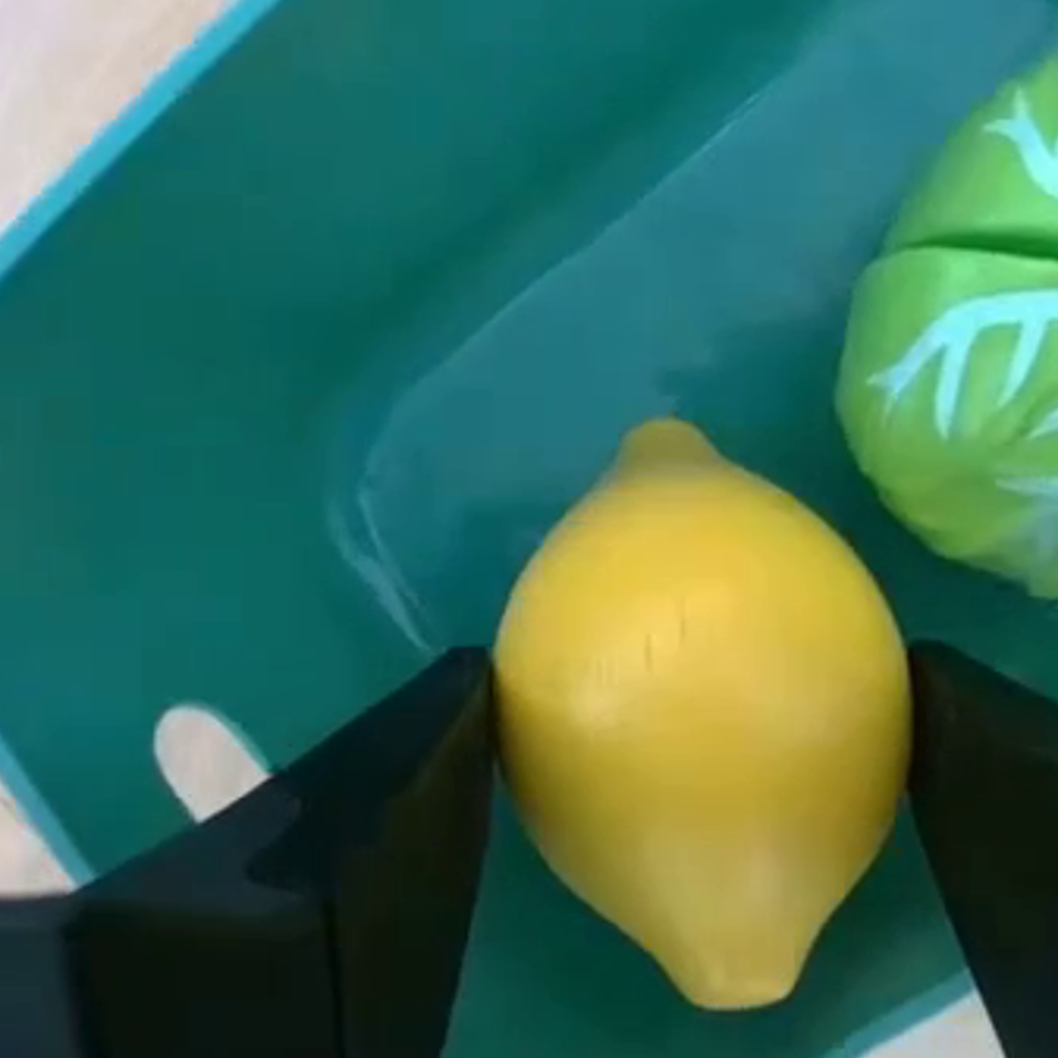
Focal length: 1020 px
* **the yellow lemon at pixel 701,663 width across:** 43 mm
